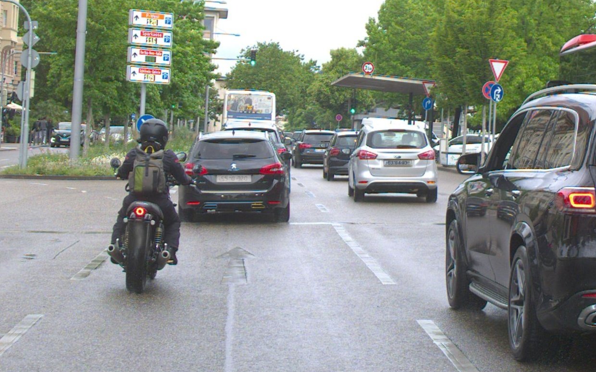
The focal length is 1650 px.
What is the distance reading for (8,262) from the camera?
17.9 meters

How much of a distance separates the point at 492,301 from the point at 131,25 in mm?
40043

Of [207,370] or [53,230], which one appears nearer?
[207,370]

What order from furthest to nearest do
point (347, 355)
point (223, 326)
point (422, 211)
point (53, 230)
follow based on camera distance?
point (422, 211), point (53, 230), point (223, 326), point (347, 355)

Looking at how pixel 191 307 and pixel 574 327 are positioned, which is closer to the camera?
pixel 574 327

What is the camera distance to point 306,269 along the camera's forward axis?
1768 cm

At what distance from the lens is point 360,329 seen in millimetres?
12525

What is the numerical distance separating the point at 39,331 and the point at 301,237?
10348 mm

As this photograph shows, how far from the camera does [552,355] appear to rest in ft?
32.5

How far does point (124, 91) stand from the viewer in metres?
53.8

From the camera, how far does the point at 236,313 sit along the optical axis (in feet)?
44.3

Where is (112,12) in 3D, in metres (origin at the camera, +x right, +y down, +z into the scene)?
(-5.88, -5.48, 52.21)

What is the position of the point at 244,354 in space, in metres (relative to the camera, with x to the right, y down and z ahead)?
(-0.36, 1.12, 10.98)

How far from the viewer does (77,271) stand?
16.9 m

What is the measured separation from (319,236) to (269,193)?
93.6 inches

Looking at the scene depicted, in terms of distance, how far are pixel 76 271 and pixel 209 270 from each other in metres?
1.44

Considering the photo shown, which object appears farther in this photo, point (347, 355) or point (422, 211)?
point (422, 211)

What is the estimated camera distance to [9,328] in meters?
12.3

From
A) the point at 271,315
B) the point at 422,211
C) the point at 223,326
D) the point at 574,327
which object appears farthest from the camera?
the point at 422,211

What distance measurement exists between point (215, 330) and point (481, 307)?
2.27 meters

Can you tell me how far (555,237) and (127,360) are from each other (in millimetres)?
2956

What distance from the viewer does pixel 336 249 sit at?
20.6 metres

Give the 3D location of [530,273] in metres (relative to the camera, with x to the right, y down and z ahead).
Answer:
(1.48, 0.55, 10.49)
